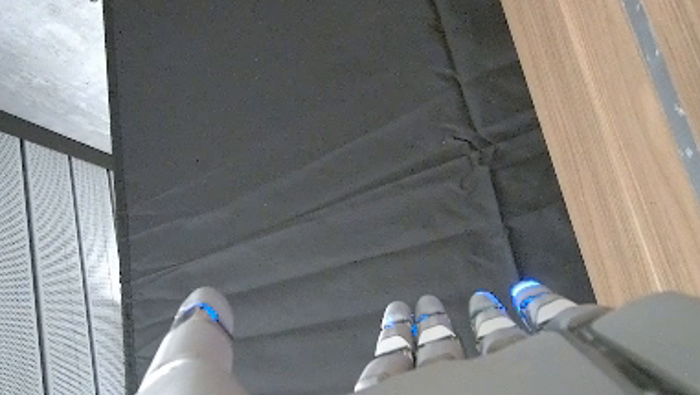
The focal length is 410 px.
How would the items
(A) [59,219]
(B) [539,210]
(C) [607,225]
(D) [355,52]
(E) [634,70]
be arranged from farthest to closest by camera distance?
1. (A) [59,219]
2. (D) [355,52]
3. (B) [539,210]
4. (C) [607,225]
5. (E) [634,70]

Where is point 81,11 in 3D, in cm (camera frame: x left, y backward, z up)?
(78.2, -121.5, 48.8)

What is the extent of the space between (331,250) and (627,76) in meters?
0.478

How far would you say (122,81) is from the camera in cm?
101.5

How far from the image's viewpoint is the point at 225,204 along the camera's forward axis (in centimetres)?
80.1

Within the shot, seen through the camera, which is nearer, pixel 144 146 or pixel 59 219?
pixel 144 146

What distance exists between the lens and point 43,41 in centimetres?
126.4

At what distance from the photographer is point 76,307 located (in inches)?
57.18

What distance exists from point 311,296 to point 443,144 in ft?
1.037

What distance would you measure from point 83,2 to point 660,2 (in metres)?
1.382

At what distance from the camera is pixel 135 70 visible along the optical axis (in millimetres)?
1004

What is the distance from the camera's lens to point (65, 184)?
161.0cm

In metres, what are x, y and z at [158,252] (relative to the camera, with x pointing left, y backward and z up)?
(0.405, -0.831, -0.108)

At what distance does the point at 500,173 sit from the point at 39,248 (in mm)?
1583

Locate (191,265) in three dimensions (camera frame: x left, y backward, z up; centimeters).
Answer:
(32.0, -79.3, -12.7)

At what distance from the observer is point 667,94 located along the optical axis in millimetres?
265

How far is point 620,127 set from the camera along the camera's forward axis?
332 mm

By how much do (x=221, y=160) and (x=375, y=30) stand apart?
371 mm

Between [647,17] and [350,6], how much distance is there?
0.594 m

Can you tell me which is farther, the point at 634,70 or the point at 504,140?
the point at 504,140

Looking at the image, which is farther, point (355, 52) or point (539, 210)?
point (355, 52)

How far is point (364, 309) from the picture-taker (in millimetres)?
651

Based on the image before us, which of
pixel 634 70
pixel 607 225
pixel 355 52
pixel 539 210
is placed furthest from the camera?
pixel 355 52
